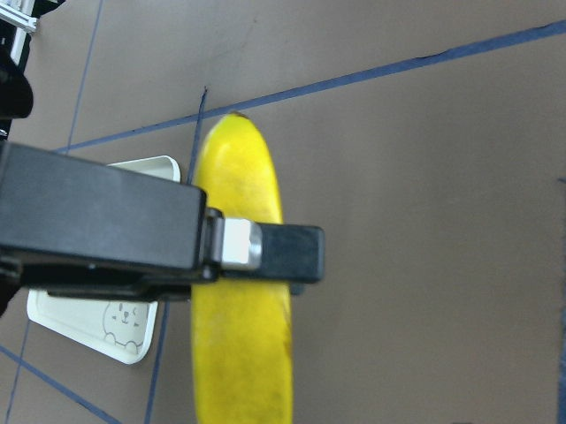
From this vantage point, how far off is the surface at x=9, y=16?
That's 1064 millimeters.
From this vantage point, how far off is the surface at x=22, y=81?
That's 205 millimeters.
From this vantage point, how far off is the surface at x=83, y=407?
That's 558 millimeters.
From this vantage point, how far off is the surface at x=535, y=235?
That's 265 millimeters.
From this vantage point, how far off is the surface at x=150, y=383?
That's 480 millimeters.
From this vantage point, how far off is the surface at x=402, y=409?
That's 295 millimeters.
